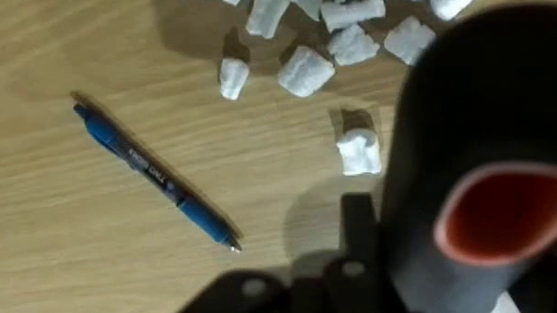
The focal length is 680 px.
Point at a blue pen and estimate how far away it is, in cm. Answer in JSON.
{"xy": [157, 177], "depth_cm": 43.5}
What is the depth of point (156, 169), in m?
0.43
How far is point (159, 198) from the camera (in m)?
0.46
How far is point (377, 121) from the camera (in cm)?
38.7
